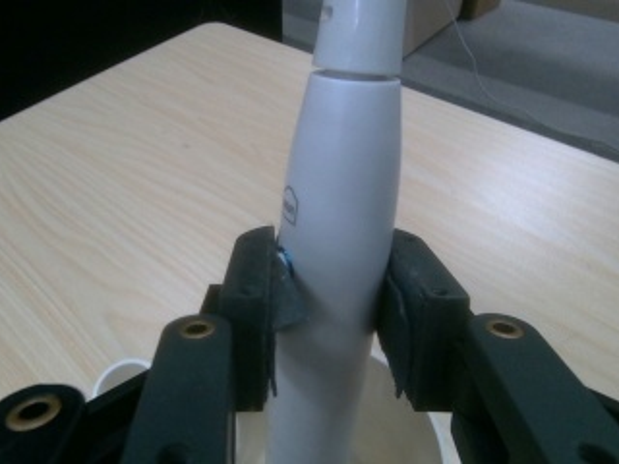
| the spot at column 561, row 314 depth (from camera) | 270 mm |
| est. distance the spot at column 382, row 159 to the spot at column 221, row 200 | 266 mm |
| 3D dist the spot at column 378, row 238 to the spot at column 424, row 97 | 381 mm |
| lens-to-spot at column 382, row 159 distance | 84 mm |
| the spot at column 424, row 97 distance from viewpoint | 430 mm |
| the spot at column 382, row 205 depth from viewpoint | 87 mm |
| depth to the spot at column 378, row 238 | 89 mm |
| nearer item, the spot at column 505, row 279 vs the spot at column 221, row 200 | the spot at column 505, row 279 |
